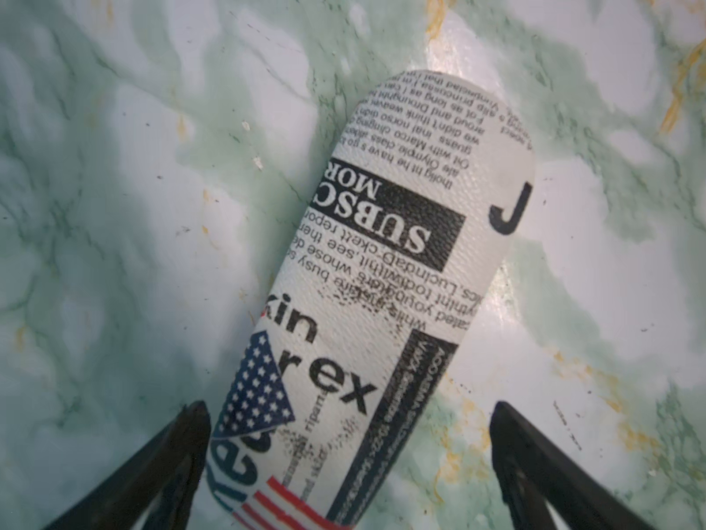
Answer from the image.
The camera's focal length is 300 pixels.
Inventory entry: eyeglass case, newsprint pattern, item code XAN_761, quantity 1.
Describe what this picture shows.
A long, rounded case with a newspaper-style print and part of an American flag design lies on a green and white marbled surface, with two dark gripper fingers at the bottom of the view.

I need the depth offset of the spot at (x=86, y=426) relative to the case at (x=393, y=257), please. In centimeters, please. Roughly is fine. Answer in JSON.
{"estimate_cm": 4}

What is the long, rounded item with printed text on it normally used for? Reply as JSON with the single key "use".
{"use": "holding and protecting eyeglasses"}

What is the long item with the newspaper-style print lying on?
A marble-patterned surface

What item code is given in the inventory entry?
XAN_761

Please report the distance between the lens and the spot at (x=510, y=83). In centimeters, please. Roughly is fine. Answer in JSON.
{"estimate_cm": 11}

